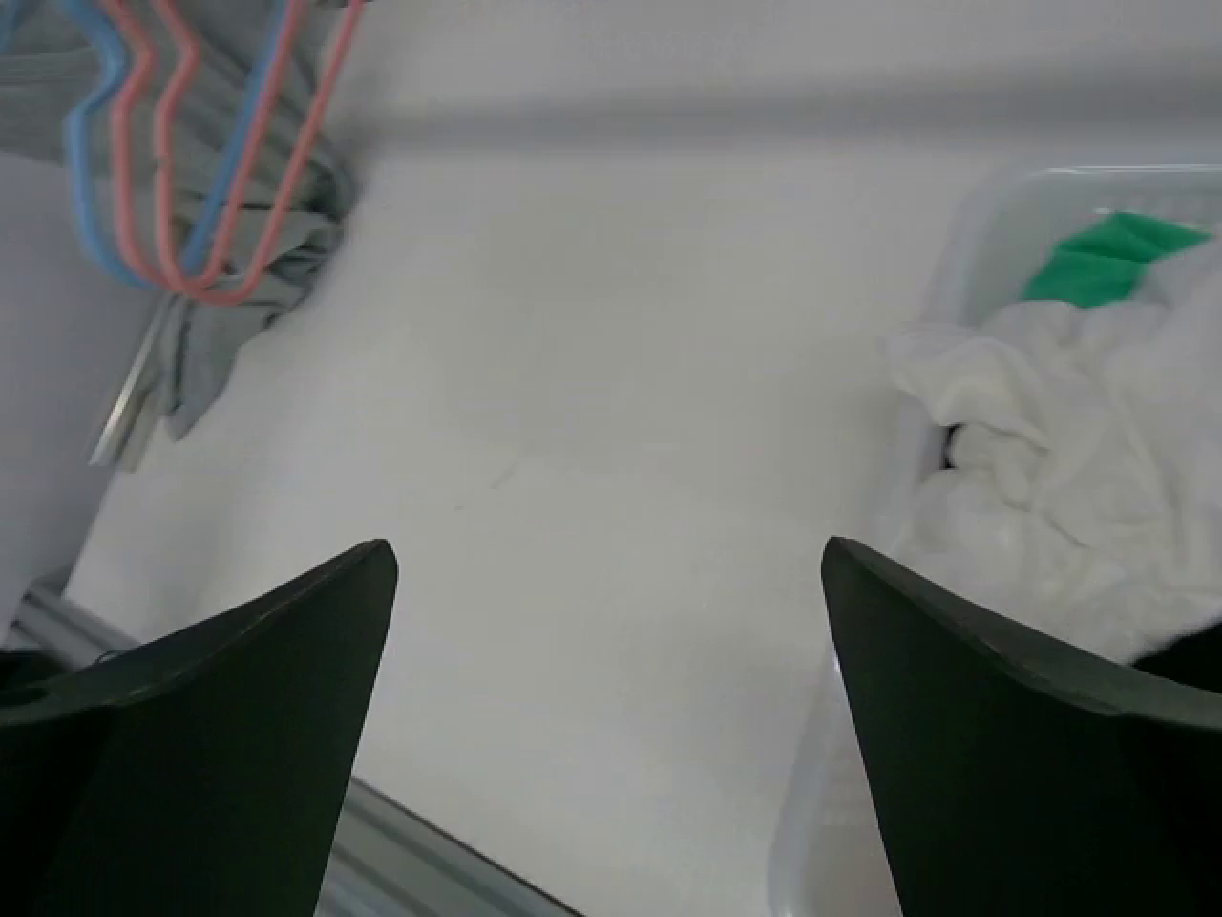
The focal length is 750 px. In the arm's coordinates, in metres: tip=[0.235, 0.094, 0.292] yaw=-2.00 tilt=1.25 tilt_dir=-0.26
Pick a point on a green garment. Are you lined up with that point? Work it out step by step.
Green garment: pixel (1096, 266)
Spot straight below the gripper: (850, 659)
Offset right in the image ≈ 0.129 m
Offset up in the image ≈ 0.148 m
Image right, in the arm's axes = (cos(yaw), sin(yaw)) = (cos(-2.00), sin(-2.00)) = (-0.416, -0.909)
Image up, in the arm's axes = (-sin(yaw), cos(yaw)) = (0.909, -0.416)
Move = offset right × image right + offset up × image up = 0.129 × (-0.416, -0.909) + 0.148 × (0.909, -0.416) = (0.081, -0.179) m
Target = tip + move = (0.235, 0.094) + (0.081, -0.179) = (0.316, -0.085) m
Length of the move = √(0.081² + (-0.179)²) = 0.196 m
Lined up (within 0.02 m)? 0.196 ≥ 0.02, so no
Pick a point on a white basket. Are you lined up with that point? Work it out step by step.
White basket: pixel (829, 870)
Spot straight below the gripper: (850, 659)
Offset right in the image ≈ -0.002 m
Offset up in the image ≈ -0.087 m
Image right, in the arm's axes = (cos(yaw), sin(yaw)) = (cos(-2.00), sin(-2.00)) = (-0.416, -0.909)
Image up, in the arm's axes = (-sin(yaw), cos(yaw)) = (0.909, -0.416)
Move = offset right × image right + offset up × image up = -0.002 × (-0.416, -0.909) + (-0.087) × (0.909, -0.416) = (-0.078, 0.038) m
Target = tip + move = (0.235, 0.094) + (-0.078, 0.038) = (0.157, 0.132) m
Length of the move = √((-0.078)² + 0.038²) = 0.087 m
Lined up (within 0.02 m)? 0.087 ≥ 0.02, so no
